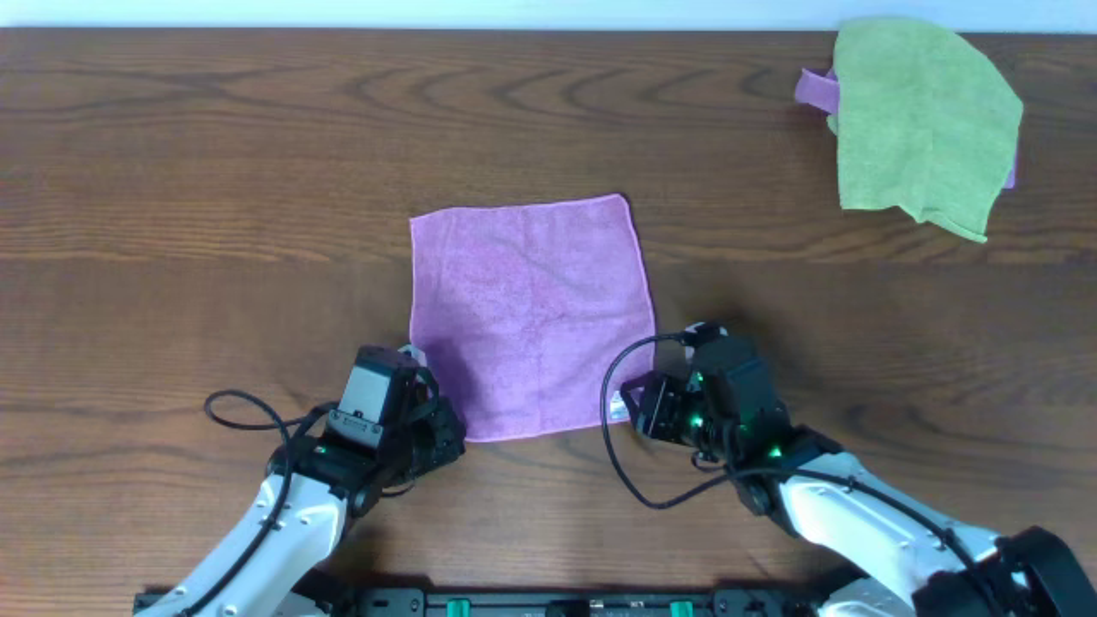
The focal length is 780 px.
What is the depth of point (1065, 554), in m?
0.45
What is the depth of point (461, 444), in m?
0.78
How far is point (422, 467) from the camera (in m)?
0.78
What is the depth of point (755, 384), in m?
0.68
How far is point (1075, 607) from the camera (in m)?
0.44
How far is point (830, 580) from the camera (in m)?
0.70
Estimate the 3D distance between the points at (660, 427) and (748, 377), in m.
0.14
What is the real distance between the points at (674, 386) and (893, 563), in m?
0.31
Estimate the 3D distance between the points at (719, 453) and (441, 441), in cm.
27.1
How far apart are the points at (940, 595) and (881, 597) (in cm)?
20.5
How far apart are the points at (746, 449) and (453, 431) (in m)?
0.28
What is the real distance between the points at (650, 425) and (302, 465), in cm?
34.6
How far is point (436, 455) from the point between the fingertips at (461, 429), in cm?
10.3
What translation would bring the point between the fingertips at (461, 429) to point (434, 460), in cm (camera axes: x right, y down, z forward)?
-1.6, 1.5, -10.1
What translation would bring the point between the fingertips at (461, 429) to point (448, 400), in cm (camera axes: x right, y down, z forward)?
-0.3, -4.4, -9.5
